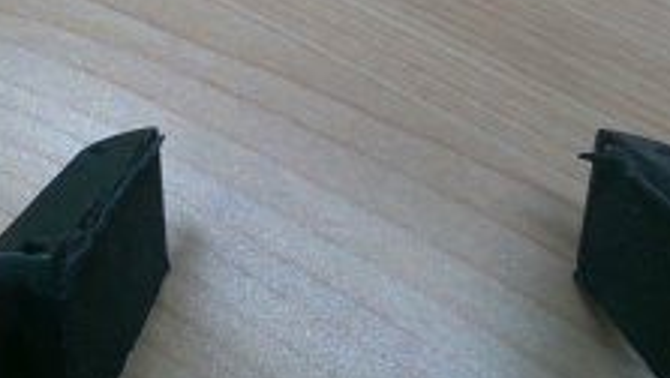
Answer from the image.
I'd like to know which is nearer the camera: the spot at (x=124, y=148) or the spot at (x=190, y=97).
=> spot at (x=124, y=148)
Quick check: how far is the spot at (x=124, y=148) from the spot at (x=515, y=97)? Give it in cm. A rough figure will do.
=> 7
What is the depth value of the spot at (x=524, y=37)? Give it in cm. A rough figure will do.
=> 13
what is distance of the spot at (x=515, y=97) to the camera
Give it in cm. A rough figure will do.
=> 12
